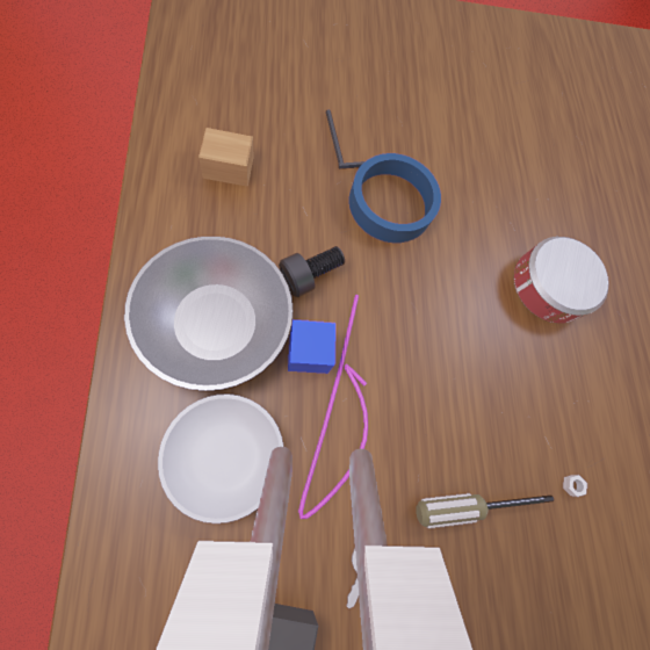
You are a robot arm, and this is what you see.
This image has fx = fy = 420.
Question: What distance is the nut located at column 579, row 485 from the camera at?
A) 1.361 m
B) 0.379 m
C) 2.577 m
D) 0.718 m
Answer: B)

Question: Find the distance between the bowl located at column 217, row 457 and the bolt located at column 310, row 268.
A) 0.180 m
B) 0.058 m
C) 0.124 m
D) 0.085 m
Answer: A)

Question: Taking depth into account, what's the distance between the block located at column 311, row 346 and the screwdriver located at column 464, row 508?
A) 0.183 m
B) 0.315 m
C) 0.542 m
D) 0.106 m
Answer: A)

